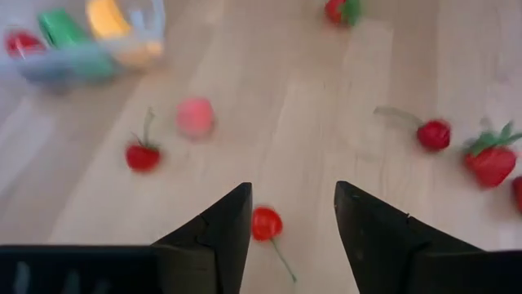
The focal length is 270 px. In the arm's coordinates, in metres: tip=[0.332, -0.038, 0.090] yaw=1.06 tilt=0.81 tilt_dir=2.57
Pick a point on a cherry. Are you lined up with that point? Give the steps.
Cherry: pixel (265, 222)
Spot straight below the gripper: (271, 230)
Offset right in the image ≈ -0.004 m
Offset up in the image ≈ 0.005 m
Image right, in the arm's axes = (cos(yaw), sin(yaw)) = (cos(1.06), sin(1.06)) = (0.489, 0.872)
Image up, in the arm's axes = (-sin(yaw), cos(yaw)) = (-0.872, 0.489)
Move = offset right × image right + offset up × image up = -0.004 × (0.489, 0.872) + 0.005 × (-0.872, 0.489) = (-0.006, -0.001) m
Goal = tip + move = (0.332, -0.038) + (-0.006, -0.001) = (0.326, -0.039) m
Distance to move = √((-0.006)² + (-0.001)²) = 0.006 m
Lined up (within 0.02 m)? 0.006 < 0.02, so yes
